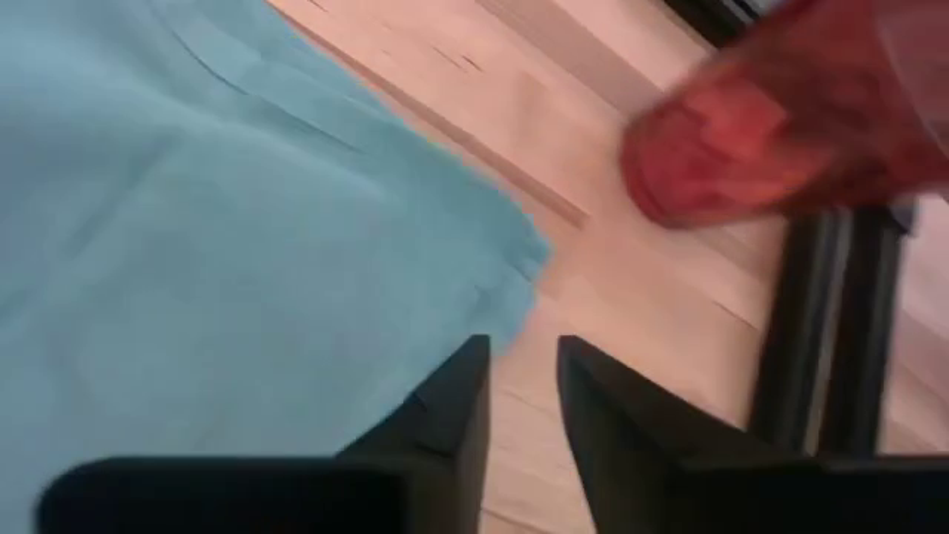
The horizontal offset in the image from the tool tip to the cloth located at (261, 254) is 8.3 centimetres to the left.
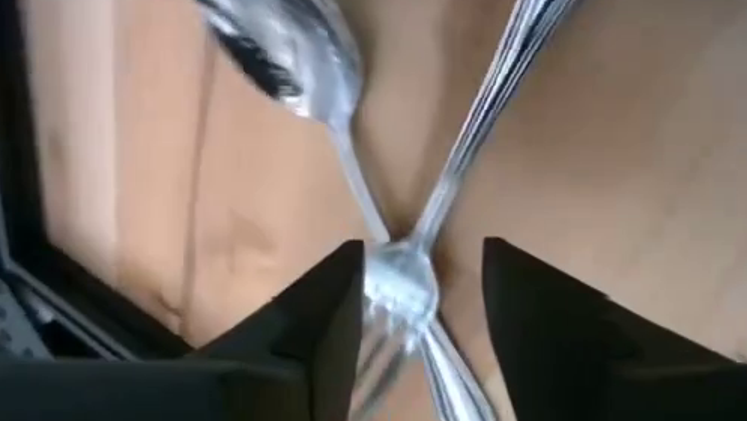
The horizontal offset in the image from the tool tip to the spoon located at (277, 23) is 3.7 centimetres to the left.
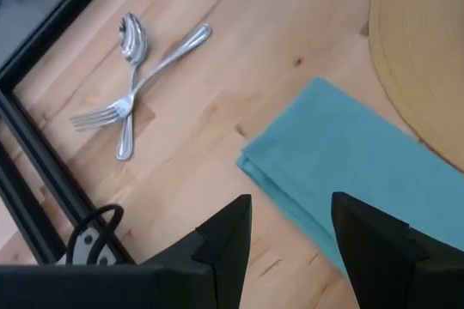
The horizontal offset in the image from the tool tip to the thin silver utensil located at (105, 116) is 20.5 centimetres to the left.
